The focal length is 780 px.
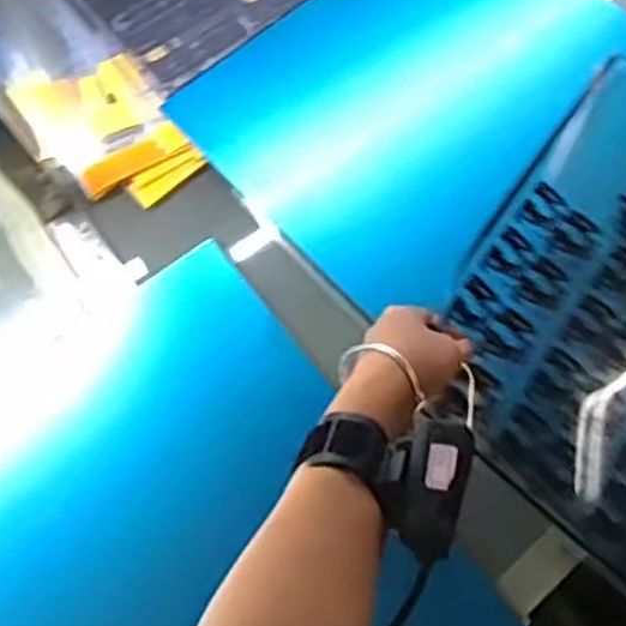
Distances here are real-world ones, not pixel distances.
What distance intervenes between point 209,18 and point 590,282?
0.457 m

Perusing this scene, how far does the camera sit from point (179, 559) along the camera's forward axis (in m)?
0.777

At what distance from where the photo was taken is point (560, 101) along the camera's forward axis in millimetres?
700

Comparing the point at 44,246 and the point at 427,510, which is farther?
the point at 44,246

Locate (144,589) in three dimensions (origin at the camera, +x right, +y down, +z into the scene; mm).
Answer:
(-145, 242, 769)

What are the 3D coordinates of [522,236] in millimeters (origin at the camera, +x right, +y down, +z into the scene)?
(175, -63, 631)

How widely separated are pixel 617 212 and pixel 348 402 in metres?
0.335

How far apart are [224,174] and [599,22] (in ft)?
1.311

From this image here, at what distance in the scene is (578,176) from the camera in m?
0.658

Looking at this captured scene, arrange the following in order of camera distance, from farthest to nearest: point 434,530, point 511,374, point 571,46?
1. point 571,46
2. point 511,374
3. point 434,530

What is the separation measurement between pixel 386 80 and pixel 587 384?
0.351m

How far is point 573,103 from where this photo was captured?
0.695m

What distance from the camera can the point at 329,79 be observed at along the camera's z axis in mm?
752

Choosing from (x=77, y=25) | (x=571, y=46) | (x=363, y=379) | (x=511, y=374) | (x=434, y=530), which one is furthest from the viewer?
(x=77, y=25)

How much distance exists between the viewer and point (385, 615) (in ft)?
1.372

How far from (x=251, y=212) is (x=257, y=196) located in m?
0.017

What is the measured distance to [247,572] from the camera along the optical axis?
1.256 ft

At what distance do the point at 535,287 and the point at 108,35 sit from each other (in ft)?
1.590

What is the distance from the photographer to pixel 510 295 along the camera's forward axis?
0.611m

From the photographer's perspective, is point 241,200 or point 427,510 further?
point 241,200

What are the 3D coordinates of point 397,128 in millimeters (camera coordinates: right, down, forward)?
(81, -178, 731)

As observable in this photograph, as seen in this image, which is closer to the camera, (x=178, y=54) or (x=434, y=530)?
(x=434, y=530)

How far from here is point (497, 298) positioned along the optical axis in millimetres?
608
